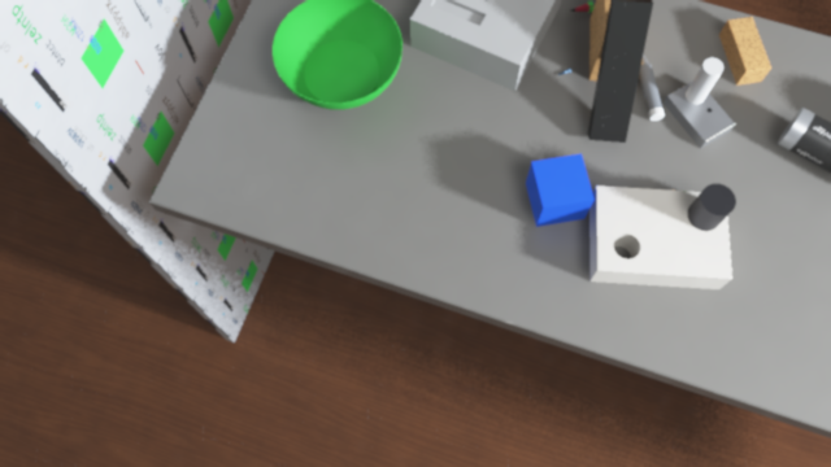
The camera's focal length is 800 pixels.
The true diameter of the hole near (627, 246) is 3.1 centimeters.
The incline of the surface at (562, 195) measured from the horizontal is 0 deg.
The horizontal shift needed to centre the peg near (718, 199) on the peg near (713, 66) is 17.1 centimeters.
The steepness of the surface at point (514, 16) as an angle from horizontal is 0 deg.
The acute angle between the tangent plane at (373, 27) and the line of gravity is 32 deg.
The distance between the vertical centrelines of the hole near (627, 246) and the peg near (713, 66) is 23.5 centimeters.
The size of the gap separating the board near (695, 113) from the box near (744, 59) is 4.9 centimeters.
